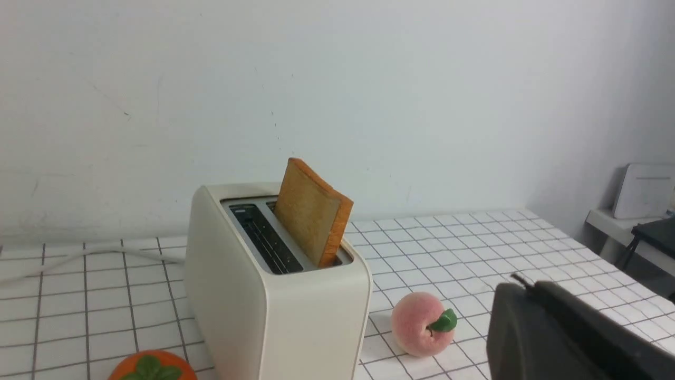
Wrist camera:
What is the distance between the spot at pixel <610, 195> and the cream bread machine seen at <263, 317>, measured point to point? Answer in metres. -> 1.122 m.
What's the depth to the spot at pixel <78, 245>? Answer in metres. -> 0.686 m.
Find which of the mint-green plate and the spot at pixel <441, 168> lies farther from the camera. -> Mint-green plate not found.
